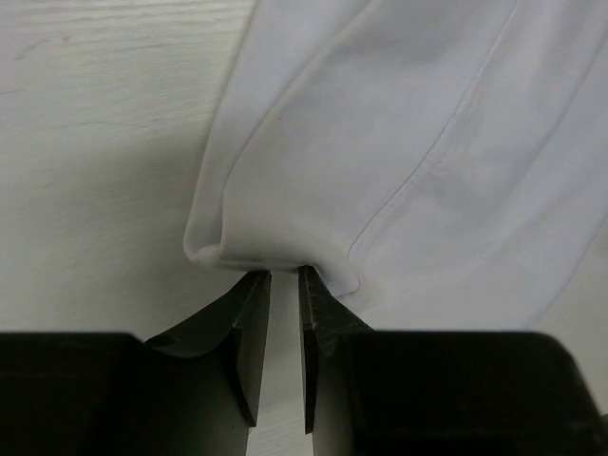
Between the spot at [452, 300] and the spot at [161, 227], the one more in the foreground is the spot at [161, 227].
Judging by eye, the spot at [420, 80] is 0.146 metres from the camera.
The direct distance between the spot at [39, 277] and the spot at [161, 227] works out to 0.045 metres.
The camera sees the spot at [39, 277] at a depth of 0.130 metres.
The camera is separated from the spot at [511, 20] by 0.144 metres.
A straight line from the spot at [452, 300] to the spot at [511, 20] would be 0.130 metres long.
The spot at [47, 44] is at a depth of 0.106 metres.
The distance from the camera to the spot at [513, 236] is 0.192 metres.
